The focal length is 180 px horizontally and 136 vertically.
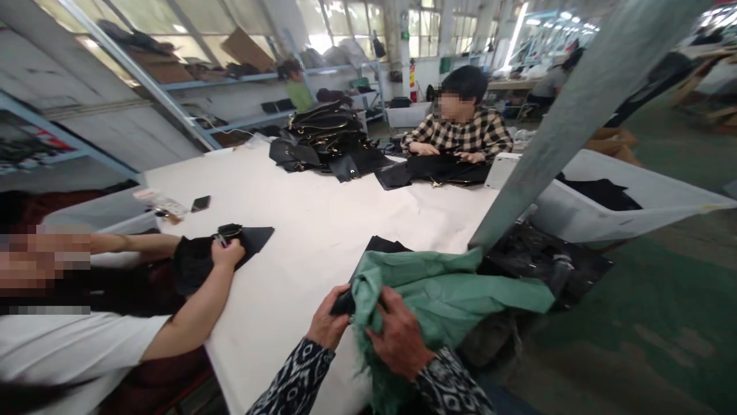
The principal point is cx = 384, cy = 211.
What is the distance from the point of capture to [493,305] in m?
0.353

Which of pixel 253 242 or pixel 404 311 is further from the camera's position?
pixel 253 242

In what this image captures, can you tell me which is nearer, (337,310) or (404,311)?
(404,311)

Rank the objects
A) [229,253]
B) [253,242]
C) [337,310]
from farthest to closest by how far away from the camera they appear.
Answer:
[253,242] > [229,253] > [337,310]

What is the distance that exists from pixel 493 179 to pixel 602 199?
4.460 feet

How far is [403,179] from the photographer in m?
0.916

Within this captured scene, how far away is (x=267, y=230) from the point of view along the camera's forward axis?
74.1 centimetres

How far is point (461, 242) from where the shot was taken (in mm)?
573

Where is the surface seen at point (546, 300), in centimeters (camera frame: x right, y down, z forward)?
(35.7, 26.1, 39.4)

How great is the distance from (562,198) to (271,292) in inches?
51.16

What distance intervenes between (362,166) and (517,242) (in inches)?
34.58

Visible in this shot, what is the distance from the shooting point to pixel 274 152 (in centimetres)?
119.5

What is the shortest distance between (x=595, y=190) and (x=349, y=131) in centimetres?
154.7

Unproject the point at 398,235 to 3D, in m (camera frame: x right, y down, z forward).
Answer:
(0.048, 0.112, 0.613)

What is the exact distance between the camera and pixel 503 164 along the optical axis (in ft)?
1.012

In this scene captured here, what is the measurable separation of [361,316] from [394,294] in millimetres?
87

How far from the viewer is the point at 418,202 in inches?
29.74

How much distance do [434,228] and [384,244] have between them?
229 mm

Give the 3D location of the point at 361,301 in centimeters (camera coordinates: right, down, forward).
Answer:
(-3.4, 17.4, 25.8)

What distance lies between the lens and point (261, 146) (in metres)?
1.757

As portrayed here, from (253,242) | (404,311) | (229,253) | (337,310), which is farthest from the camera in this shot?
(253,242)

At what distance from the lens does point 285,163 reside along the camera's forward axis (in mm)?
1233
